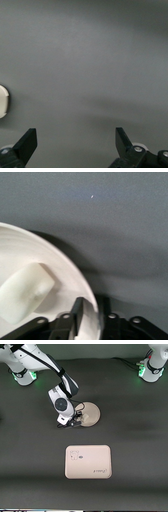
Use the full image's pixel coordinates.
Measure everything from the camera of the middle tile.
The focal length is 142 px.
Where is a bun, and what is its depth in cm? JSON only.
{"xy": [20, 292], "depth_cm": 13.6}
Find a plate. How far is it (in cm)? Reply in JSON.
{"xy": [25, 250], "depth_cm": 14.4}
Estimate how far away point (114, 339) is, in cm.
8.5
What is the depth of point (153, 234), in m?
0.13
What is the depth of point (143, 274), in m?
0.15
